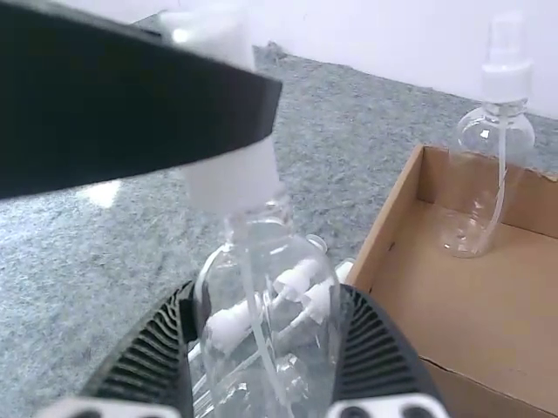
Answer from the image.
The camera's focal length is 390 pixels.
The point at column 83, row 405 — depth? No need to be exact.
About 7 cm

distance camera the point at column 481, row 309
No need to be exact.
About 27 cm

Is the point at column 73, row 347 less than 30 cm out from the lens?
Yes

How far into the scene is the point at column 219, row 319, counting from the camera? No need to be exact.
About 11 cm

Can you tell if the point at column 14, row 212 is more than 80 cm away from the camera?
No

